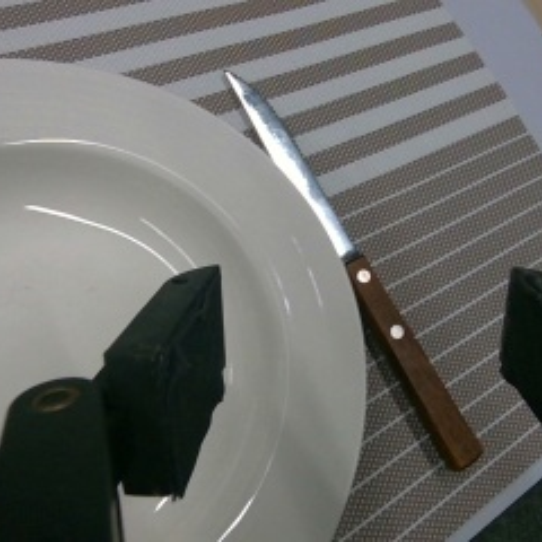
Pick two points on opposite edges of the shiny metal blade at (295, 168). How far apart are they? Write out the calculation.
True size ≈ 10.4 cm
Edges: (232, 73), (353, 256)
Size in pixels = √((353 - 232)² + (256 - 73)²) = 219 px
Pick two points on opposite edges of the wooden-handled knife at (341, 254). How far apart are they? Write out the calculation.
True size ≈ 20.3 cm
Edges: (231, 73), (470, 464)
Size in pixels = √((470 - 231)² + (464 - 73)²) = 458 px
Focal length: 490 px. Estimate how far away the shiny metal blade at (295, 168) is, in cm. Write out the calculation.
Depth = focal length · true size / size in pixels = 490 · 10.4 / 219 = 23.3 cm
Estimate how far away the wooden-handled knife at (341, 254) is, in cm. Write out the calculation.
Depth = focal length · true size / size in pixels = 490 · 20.3 / 458 = 21.7 cm
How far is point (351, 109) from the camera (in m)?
0.248
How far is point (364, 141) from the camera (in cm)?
24.5
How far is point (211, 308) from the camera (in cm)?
8.9
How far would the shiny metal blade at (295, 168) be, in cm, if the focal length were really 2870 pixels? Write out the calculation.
Depth = focal length · true size / size in pixels = 2870 · 10.4 / 219 = 136.3 cm
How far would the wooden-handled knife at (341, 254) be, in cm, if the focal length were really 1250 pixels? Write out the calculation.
Depth = focal length · true size / size in pixels = 1250 · 20.3 / 458 = 55.4 cm
